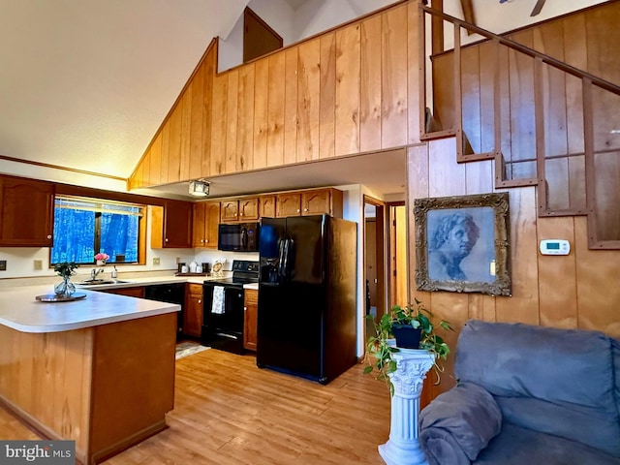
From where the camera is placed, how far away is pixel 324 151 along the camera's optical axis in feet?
9.53

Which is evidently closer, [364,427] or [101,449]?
[101,449]

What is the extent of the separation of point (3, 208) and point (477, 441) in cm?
458

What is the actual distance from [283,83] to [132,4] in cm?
163

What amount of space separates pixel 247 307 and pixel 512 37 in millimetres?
4203

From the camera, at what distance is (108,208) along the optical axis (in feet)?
15.0

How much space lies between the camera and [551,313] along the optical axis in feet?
6.46

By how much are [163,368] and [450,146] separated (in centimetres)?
272

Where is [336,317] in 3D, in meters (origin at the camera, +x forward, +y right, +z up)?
(3.44, 0.29, -0.92)

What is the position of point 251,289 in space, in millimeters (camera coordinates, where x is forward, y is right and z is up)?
(4035, -749, -724)

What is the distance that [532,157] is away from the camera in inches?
119

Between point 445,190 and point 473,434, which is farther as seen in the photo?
point 445,190

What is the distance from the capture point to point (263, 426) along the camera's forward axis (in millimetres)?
2428

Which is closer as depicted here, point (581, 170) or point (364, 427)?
point (364, 427)

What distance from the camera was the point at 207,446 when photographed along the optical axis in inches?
85.9

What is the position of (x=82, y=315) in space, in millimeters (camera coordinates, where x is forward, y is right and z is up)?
(2027, -1458, -532)

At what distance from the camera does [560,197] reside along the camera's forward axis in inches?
117

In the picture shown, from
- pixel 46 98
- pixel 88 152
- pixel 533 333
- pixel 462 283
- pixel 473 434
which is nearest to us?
pixel 473 434

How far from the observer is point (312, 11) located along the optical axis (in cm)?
522

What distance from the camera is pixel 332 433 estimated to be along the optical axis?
92.4 inches

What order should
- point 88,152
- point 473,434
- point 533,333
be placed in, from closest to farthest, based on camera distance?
1. point 473,434
2. point 533,333
3. point 88,152

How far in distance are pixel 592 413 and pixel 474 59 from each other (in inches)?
132

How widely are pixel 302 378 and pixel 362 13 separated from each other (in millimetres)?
5162
